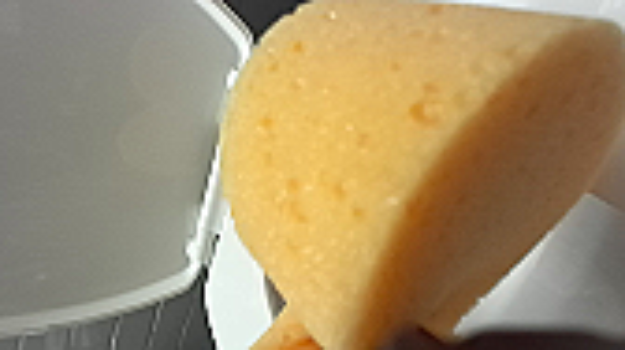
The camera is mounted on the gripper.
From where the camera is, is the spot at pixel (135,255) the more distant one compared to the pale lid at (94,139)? yes
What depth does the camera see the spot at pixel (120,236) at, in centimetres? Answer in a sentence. Along the camera's viewing axis, the spot at pixel (120,236) is 33.9 cm out.
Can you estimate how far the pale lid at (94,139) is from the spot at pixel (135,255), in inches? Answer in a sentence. The pale lid at (94,139) lies at a distance from the spot at pixel (135,255) of about 5.1 in.
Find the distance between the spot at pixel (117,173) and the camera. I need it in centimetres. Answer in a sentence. The distance between the lens and the spot at pixel (117,173) is 32.0 cm.
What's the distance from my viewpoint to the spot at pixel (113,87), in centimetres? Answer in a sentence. From where the picture was taken, the spot at pixel (113,87) is about 29.7 cm away.
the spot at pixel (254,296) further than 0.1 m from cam yes
